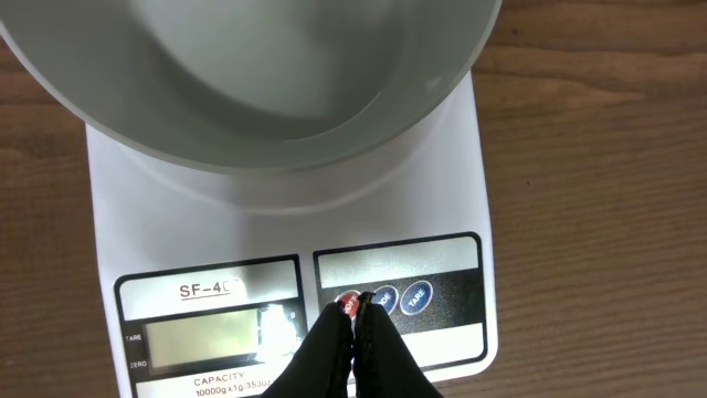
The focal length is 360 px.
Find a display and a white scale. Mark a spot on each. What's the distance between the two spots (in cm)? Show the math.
Display: at (207, 337), depth ~ 13.7 cm
White scale: at (232, 250), depth ~ 13.6 cm
Offset across the image ~ 3.5 cm
Depth offset = 13.7 - 13.6 = 0.1 cm
Straight-line distance = sqrt(offset across the image**2 + depth offset**2) = sqrt(3.5**2 + 0.1**2) = 3.5 cm
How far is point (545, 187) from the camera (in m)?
0.173
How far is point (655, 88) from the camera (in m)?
0.182
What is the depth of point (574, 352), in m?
0.170
